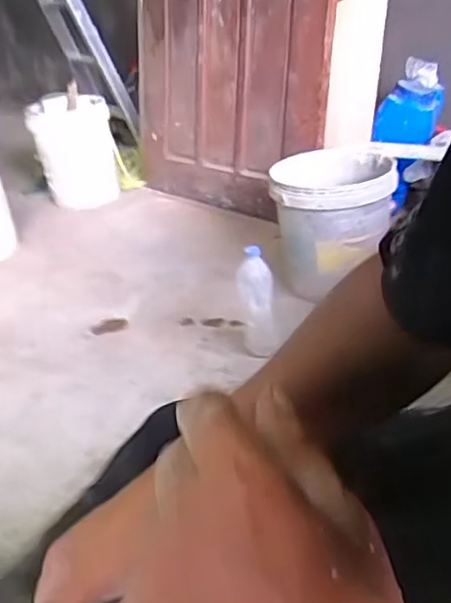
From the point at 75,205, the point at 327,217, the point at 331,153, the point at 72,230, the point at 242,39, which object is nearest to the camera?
the point at 327,217

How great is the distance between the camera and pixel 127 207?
2.237m

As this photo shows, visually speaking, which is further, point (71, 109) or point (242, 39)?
point (71, 109)

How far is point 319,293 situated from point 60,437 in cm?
70.5

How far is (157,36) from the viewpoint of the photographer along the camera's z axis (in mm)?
2170

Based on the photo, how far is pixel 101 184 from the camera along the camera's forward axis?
2434 millimetres

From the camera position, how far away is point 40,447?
1175 millimetres

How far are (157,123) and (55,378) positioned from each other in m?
1.226

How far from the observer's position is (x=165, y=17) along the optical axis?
80.62 inches

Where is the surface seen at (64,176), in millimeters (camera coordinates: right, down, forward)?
(-611, -474, 2331)

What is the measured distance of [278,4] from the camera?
175.8cm

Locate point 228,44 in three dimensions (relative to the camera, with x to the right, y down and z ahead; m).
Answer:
(0.011, -0.764, 1.831)

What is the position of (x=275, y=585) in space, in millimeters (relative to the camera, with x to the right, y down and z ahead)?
(15, 86, 180)

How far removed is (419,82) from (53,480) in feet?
4.317

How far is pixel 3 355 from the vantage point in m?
1.478

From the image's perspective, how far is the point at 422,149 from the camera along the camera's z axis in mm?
1548

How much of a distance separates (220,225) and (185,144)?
339 mm

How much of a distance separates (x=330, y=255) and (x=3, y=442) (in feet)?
2.671

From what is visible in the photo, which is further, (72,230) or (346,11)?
(72,230)

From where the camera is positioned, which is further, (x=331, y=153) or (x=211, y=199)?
(x=211, y=199)

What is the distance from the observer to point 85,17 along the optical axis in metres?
2.354

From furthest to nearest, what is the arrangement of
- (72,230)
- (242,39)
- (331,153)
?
(72,230) → (242,39) → (331,153)

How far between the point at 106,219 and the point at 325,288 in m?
0.967
